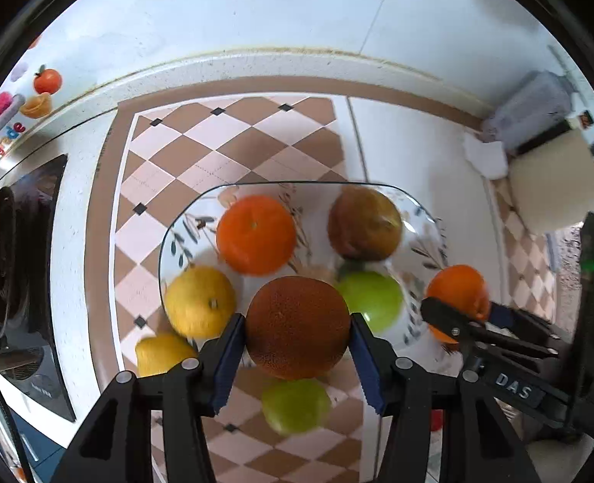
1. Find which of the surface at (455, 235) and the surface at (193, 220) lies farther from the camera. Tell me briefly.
It would be the surface at (455, 235).
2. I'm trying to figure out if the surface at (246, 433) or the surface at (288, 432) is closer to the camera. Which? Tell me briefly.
Looks like the surface at (288, 432).
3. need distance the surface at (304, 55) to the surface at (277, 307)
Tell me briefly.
The distance is about 29.7 centimeters.
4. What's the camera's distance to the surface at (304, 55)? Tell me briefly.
Maybe 23.0 centimeters.
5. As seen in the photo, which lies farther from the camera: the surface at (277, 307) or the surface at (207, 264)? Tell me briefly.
It's the surface at (207, 264).
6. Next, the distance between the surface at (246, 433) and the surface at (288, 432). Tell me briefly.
Roughly 7.2 centimeters in a straight line.
